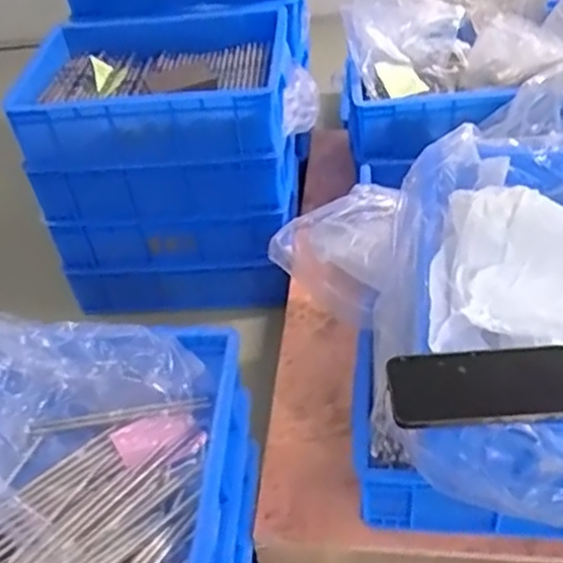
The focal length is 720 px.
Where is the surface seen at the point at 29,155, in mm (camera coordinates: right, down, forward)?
(-385, -192, 1103)

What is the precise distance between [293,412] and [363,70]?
58.4 centimetres

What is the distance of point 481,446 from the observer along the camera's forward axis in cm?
63.0

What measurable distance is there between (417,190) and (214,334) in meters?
0.286

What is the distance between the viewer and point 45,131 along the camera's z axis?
1068mm

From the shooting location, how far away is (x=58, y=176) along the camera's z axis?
1122 millimetres

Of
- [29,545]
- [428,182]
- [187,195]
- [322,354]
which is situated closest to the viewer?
[29,545]

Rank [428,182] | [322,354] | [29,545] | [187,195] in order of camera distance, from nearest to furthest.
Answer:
1. [29,545]
2. [428,182]
3. [322,354]
4. [187,195]

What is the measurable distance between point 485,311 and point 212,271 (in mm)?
650

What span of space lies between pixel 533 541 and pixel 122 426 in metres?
0.473

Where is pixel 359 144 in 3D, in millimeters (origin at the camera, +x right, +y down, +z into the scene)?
(126, -219, 1165)

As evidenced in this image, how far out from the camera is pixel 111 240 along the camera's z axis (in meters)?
1.204

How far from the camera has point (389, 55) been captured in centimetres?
121.5

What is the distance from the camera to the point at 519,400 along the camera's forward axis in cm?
59.9

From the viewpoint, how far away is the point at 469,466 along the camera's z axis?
2.122 ft

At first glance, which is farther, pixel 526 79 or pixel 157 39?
pixel 157 39

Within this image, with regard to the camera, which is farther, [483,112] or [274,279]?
[274,279]

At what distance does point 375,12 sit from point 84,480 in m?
0.881

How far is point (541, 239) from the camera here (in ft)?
2.340

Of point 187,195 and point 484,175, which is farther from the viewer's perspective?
point 187,195

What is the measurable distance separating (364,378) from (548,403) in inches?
10.39

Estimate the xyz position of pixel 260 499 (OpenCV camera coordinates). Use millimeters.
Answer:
(-25, 261, 857)

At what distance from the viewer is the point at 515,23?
1.147 m
